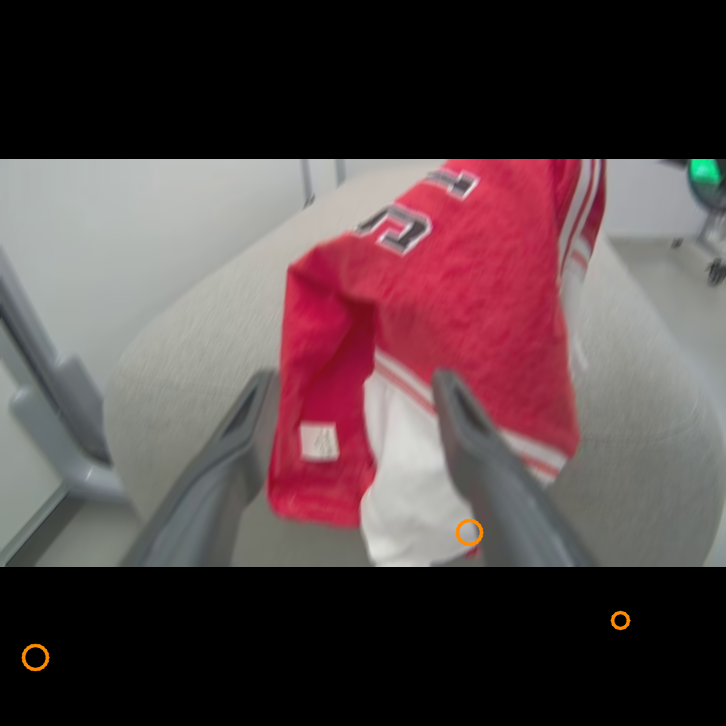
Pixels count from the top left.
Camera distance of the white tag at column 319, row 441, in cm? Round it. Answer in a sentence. From where the picture was taken, the white tag at column 319, row 441 is about 27 centimetres away.
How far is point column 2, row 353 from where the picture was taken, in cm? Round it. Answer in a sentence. In camera coordinates, point column 2, row 353 has a depth of 50 centimetres.
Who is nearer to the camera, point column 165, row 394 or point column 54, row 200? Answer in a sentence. Of point column 54, row 200 and point column 165, row 394, the one nearer the lens is point column 165, row 394.
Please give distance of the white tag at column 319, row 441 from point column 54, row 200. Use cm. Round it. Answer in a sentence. Measured in 3D, the distance from the white tag at column 319, row 441 to point column 54, row 200 is 56 centimetres.
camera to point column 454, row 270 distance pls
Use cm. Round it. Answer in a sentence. Point column 454, row 270 appears at a camera distance of 19 centimetres.
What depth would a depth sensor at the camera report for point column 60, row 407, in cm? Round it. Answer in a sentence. The range from the camera to point column 60, row 407 is 59 centimetres.
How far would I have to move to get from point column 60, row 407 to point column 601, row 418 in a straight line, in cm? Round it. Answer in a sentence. The distance from point column 60, row 407 to point column 601, row 418 is 69 centimetres.
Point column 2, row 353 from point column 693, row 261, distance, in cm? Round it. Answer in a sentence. Point column 2, row 353 and point column 693, row 261 sit about 180 centimetres from each other.
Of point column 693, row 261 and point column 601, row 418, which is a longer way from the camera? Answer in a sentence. Between point column 601, row 418 and point column 693, row 261, the one that lies farther from the camera is point column 693, row 261.
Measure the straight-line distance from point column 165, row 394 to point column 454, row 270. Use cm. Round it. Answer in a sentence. The actual distance between point column 165, row 394 and point column 454, row 270 is close to 28 centimetres.
